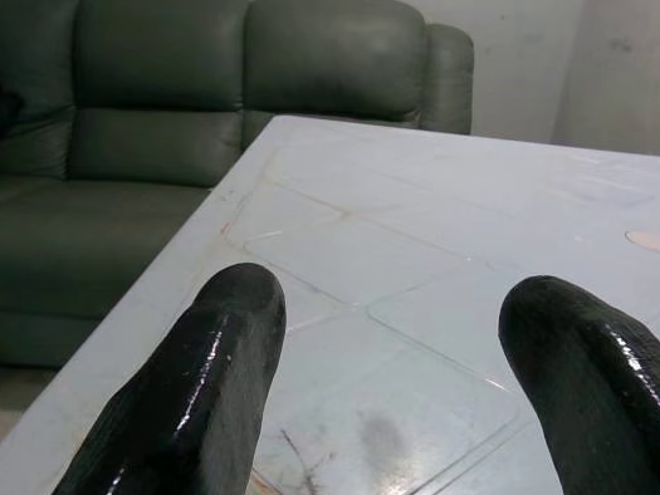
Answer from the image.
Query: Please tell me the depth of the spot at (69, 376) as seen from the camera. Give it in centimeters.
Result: Approximately 23.7 cm.
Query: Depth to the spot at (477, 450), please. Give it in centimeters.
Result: Approximately 20.4 cm.
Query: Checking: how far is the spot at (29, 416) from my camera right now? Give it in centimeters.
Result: Approximately 21.4 cm.
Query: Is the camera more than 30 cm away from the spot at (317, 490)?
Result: No.
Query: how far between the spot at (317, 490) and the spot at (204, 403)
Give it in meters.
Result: Approximately 0.140 m.
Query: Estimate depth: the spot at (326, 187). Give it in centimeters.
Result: Approximately 50.6 cm.
